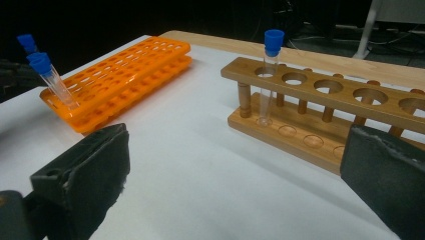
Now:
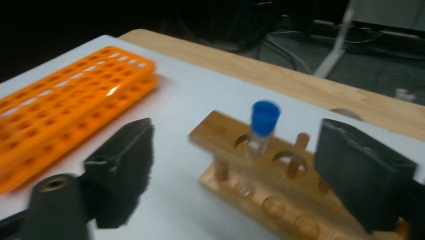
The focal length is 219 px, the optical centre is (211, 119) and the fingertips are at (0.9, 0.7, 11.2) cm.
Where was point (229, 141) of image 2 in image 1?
[250, 70]
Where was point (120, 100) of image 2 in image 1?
[162, 73]
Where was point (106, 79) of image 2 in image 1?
[152, 57]
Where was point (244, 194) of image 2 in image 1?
[263, 125]
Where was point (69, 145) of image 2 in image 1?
[126, 102]
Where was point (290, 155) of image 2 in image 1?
[295, 76]
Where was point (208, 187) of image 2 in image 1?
[235, 121]
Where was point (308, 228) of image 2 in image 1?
[314, 142]
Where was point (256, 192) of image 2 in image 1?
[272, 123]
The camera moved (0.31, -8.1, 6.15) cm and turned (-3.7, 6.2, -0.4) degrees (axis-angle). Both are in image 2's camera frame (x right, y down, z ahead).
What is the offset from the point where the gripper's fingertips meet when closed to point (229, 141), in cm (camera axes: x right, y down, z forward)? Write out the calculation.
In image 1: (250, 70)
Lens distortion: small
With the camera's turn undone = (250, 70) rotated by (3.7, -6.2, 0.4) degrees = (227, 56)
Shift in y = 56 - 141 = -85 px
Pixels from centre = 56 - 119 = -63 px
Depth = (focal length × move down - pixels from centre × move ahead) / shift = (219 × (-8.1) - (-63) × 6.15) / (-85) = (-1773.9 - (-387.45)) / (-85) = -1386.45 / (-85) = 16.3 cm
Right of the camera = (x - centre x) × depth / focal length = (229 - 211) × 16.3 / 219 = 1.3 cm
Down from the camera = (y - centre y) × depth / focal length = (141 - 119) × 16.3 / 219 = 1.6 cm
Offset = (right, down, depth) - fingertips = (1.3, 1.6, 16.3) - (0.9, 0.7, 11.2) = (0.4, 0.9, 5.1) cm
Would the fingertips close on that exact spot? no
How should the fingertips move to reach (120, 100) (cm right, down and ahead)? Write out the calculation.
In image 1: (162, 73)
Lens distortion: small
With the camera's turn undone = (162, 73) rotated by (3.7, -6.2, 0.4) degrees = (136, 56)
Shift in y = 56 - 100 = -44 px
Pixels from centre = 56 - 119 = -63 px
Depth = (focal length × move down - pixels from centre × move ahead) / shift = (219 × (-8.1) - (-63) × 6.15) / (-44) = (-1773.9 - (-387.45)) / (-44) = -1386.45 / (-44) = 31.5 cm
Right of the camera ≈ -13.2 cm
Down from the camera ≈ -2.8 cm
Offset = (right, down, depth) - fingertips = (-13.2, -2.8, 31.5) - (0.9, 0.7, 11.2) = (-14.1, -3.5, 20.3) cm
Would the fingertips close on that exact spot? no
